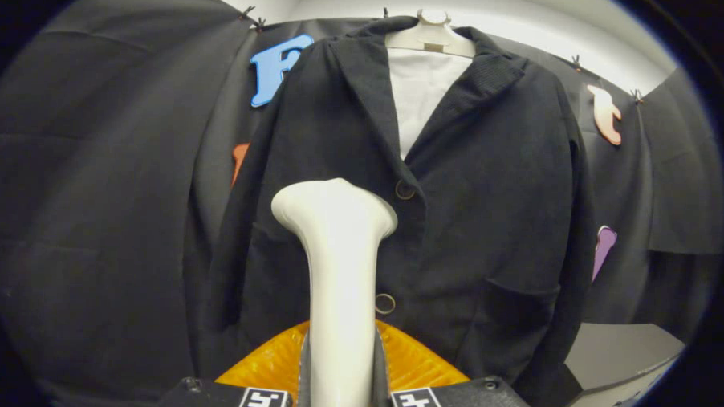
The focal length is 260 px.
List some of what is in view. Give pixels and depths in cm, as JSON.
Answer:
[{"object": "dark black button-front jacket", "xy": [483, 216], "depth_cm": 23.4}, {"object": "slim white plastic garment steamer", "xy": [339, 304], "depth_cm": 11.4}, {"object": "pale dress form", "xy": [432, 38], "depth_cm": 29.8}]

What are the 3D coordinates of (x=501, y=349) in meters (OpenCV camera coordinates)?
(0.146, 0.166, 0.192)

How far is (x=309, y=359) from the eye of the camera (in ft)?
0.315

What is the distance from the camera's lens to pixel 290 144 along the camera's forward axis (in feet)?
0.963

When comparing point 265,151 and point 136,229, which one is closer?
point 265,151

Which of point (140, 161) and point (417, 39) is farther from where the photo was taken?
point (140, 161)

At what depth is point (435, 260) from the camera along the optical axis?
0.768ft

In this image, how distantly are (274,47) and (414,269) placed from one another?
1094 mm

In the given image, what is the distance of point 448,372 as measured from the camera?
0.262ft

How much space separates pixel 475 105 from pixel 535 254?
19.1 centimetres

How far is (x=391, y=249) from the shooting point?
0.809 feet

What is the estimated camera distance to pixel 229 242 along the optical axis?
0.296 m

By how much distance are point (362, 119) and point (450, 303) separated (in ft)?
0.780

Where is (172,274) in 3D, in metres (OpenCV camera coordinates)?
(-0.629, 0.264, 0.659)

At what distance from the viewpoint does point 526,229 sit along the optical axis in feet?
0.740

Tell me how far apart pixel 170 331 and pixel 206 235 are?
461 millimetres

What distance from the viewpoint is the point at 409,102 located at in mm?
274

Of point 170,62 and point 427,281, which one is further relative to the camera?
point 170,62
